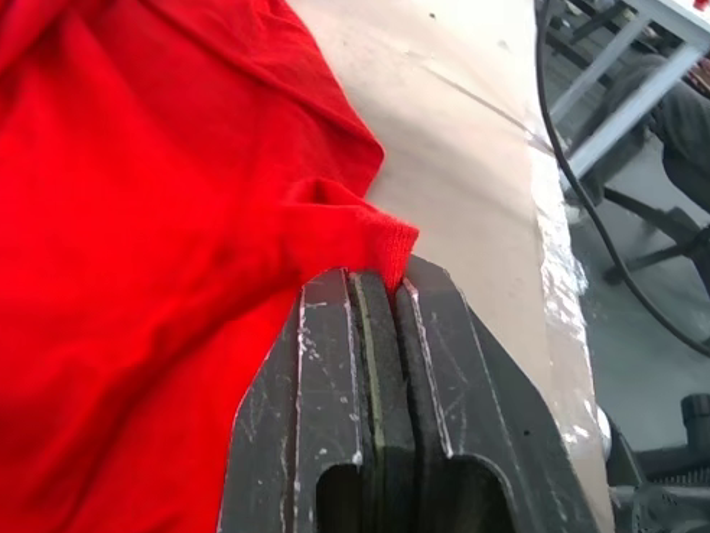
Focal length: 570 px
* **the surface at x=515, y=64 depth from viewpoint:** 0.469 m
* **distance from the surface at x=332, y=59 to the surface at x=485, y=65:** 0.154 m
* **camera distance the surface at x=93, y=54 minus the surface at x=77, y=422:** 0.081 m
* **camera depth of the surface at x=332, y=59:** 0.338 m
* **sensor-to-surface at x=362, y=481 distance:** 0.057 m
